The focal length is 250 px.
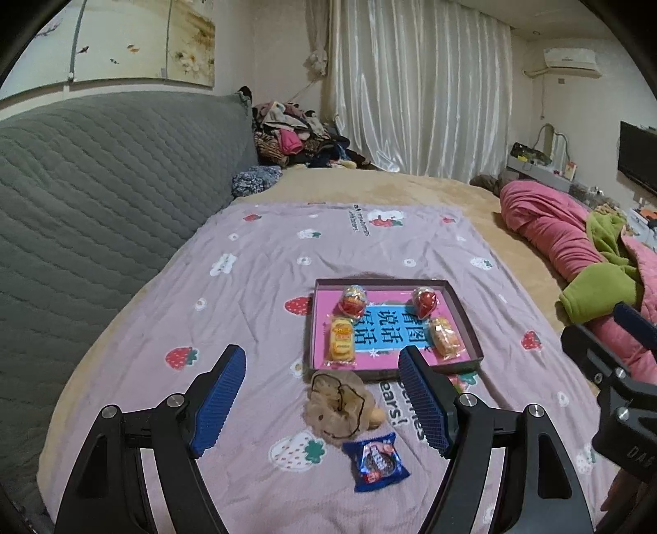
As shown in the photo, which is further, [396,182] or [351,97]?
[351,97]

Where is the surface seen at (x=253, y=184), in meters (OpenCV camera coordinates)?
(-0.362, -0.497, 1.198)

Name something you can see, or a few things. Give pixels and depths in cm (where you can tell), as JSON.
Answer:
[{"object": "grey quilted headboard", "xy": [102, 197]}, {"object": "beige scrunchie", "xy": [339, 404], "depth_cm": 32.1}, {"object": "blue cookie packet", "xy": [377, 461], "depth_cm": 25.7}, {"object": "shallow pink-lined box", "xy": [468, 325], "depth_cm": 44.2}]

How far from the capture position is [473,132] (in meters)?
2.19

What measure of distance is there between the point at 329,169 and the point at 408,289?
1.29 metres

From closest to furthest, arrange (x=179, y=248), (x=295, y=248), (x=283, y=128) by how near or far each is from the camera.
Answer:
(x=295, y=248) < (x=179, y=248) < (x=283, y=128)

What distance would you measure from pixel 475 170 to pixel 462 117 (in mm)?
668

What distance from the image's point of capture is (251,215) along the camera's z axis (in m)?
0.88

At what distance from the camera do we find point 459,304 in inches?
19.14

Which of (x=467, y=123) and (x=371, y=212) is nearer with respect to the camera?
(x=371, y=212)

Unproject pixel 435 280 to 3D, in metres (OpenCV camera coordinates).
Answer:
(0.255, -0.002, 0.549)

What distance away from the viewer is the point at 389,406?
1.138 feet

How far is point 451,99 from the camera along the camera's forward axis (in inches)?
77.50

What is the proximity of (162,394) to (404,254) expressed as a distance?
65.2cm

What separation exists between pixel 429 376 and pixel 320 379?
294 mm

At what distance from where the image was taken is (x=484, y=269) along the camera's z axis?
0.62 m

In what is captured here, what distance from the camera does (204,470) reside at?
243 millimetres

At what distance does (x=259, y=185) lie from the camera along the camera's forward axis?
1209mm
